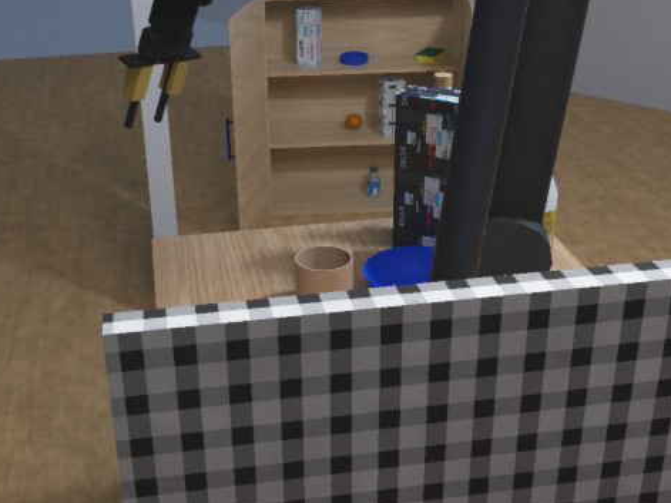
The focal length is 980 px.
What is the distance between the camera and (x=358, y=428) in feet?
1.639

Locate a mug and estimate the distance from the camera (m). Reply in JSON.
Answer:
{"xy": [324, 261], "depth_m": 1.575}

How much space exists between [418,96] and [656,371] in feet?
3.483

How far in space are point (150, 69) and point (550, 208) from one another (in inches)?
27.73

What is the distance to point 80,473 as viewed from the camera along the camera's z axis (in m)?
2.222

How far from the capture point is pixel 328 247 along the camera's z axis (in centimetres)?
156.3

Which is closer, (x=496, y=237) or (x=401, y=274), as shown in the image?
(x=496, y=237)

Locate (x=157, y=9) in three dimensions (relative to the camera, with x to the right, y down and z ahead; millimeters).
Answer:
(-216, -294, 1178)

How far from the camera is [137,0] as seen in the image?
2462 mm

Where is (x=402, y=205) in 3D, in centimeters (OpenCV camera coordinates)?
(11.0, -7.5, 162.8)

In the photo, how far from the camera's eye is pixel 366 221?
1.840 metres

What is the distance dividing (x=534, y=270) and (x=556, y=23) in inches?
12.26

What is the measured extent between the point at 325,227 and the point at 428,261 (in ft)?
0.875

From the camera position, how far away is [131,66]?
46.52 inches

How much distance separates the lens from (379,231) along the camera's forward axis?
5.903 feet

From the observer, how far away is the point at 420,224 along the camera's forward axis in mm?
1623
